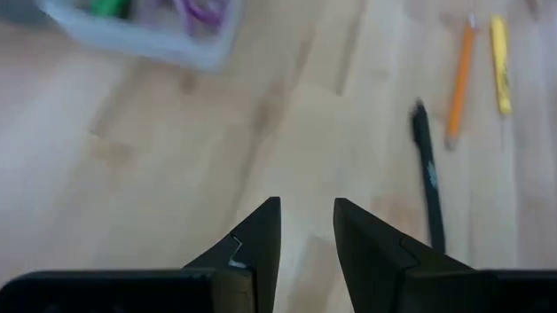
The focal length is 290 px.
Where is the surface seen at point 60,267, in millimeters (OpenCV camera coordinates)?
(-134, 68, 175)

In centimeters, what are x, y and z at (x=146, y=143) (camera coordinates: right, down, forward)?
(-9.7, -1.0, 21.3)

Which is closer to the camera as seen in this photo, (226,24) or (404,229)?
(404,229)

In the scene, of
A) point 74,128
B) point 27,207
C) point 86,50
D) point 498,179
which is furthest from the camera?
point 498,179

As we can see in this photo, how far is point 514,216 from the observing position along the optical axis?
0.808 ft

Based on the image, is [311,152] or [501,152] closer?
[311,152]

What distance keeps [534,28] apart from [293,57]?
32.2cm

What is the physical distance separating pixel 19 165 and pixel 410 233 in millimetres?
285

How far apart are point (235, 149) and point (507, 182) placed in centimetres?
24.8

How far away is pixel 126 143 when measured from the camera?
0.210m

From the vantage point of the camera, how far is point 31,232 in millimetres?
179

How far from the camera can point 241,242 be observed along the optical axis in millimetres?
69

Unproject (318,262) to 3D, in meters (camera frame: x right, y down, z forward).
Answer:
(0.029, 0.075, 0.203)

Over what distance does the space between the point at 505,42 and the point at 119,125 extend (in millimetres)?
404

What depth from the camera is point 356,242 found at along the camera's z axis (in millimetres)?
80

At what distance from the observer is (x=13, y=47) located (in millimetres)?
222

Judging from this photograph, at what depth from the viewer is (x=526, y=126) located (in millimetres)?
288

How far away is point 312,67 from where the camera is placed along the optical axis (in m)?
0.267

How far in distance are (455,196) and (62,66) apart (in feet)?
1.107

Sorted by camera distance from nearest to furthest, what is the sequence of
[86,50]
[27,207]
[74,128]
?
[27,207]
[74,128]
[86,50]

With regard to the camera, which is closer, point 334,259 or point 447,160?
point 334,259

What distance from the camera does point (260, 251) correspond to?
64mm

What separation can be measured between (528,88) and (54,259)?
1.495 feet
